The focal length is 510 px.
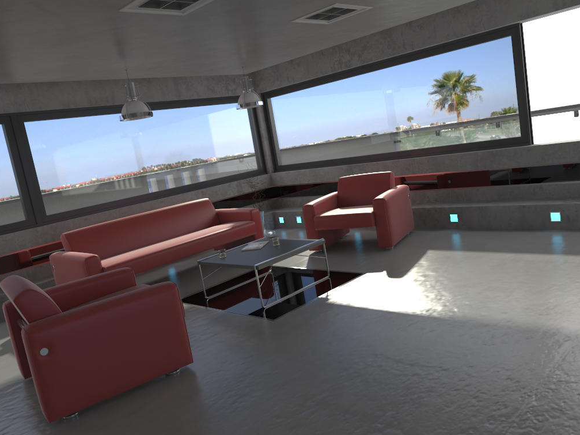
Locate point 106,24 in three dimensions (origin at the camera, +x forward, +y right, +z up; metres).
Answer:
(3.94, -1.41, 1.48)

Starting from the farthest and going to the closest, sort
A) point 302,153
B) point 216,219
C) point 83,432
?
point 302,153, point 216,219, point 83,432

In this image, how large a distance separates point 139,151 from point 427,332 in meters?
5.66

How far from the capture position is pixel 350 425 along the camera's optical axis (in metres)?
2.73

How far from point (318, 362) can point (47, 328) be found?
178 centimetres

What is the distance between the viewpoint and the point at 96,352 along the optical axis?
11.1ft

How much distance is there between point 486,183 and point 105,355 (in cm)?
532

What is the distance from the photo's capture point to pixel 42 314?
337 cm

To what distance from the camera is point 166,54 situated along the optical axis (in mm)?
5439

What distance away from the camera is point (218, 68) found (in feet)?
22.9

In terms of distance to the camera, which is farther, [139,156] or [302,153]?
[302,153]

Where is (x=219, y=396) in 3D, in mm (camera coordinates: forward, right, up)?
(3303, -454, -1158)

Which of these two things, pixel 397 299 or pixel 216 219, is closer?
pixel 397 299

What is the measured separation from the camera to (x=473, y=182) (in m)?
6.94

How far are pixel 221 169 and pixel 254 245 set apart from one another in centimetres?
352

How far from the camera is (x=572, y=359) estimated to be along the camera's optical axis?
3021mm

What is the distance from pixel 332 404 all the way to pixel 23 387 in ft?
8.39

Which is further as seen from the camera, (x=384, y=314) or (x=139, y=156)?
(x=139, y=156)

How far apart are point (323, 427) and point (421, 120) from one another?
5633mm

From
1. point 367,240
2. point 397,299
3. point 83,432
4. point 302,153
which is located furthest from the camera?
point 302,153

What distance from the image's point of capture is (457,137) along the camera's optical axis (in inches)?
281

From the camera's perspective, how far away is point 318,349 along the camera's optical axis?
3.77m

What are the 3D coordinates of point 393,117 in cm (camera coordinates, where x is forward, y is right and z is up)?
(777, 158, 153)
